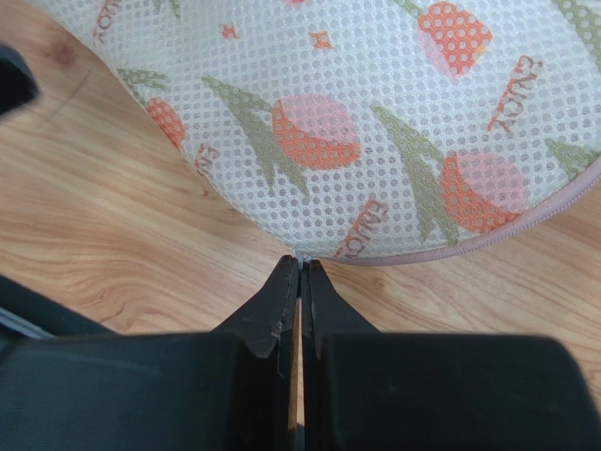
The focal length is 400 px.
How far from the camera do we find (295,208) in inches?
5.03

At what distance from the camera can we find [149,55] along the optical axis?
0.137 m

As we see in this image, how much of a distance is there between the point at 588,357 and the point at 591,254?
4.2cm

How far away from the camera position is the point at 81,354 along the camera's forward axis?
34 mm

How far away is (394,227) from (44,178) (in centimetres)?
17.7

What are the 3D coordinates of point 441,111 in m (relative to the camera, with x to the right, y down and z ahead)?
(0.041, -0.033, 0.116)

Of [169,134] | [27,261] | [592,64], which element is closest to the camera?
[592,64]

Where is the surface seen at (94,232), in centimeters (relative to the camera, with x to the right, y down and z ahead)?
(-10.1, 0.3, 19.8)

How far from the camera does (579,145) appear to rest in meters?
0.109

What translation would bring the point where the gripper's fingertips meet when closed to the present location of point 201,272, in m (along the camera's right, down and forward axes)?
(-0.047, 0.005, 0.039)

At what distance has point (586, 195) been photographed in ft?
0.521

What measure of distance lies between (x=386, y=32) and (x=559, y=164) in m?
0.062

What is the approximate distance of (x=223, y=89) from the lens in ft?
0.424

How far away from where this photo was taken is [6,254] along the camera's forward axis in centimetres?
20.7

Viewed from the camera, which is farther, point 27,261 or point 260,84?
point 27,261

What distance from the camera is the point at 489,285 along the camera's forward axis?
0.167 meters

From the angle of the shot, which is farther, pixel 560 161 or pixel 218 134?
pixel 218 134

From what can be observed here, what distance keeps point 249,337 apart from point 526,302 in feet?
0.443

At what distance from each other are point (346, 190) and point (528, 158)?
0.169 ft

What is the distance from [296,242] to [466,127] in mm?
61

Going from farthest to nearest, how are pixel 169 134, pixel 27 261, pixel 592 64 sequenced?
pixel 27 261 → pixel 169 134 → pixel 592 64

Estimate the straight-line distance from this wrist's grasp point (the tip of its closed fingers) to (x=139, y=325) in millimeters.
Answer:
96

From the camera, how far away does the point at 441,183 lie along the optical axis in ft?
0.383

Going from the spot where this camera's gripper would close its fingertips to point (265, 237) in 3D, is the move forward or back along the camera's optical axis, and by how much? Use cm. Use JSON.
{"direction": "forward", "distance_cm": 3.3}

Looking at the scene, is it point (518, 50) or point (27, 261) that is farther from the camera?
point (27, 261)

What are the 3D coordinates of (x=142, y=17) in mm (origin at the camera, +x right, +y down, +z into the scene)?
(-54, -71, 138)

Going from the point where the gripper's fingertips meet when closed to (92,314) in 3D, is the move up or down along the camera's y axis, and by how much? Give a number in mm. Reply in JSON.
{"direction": "down", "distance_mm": 28}
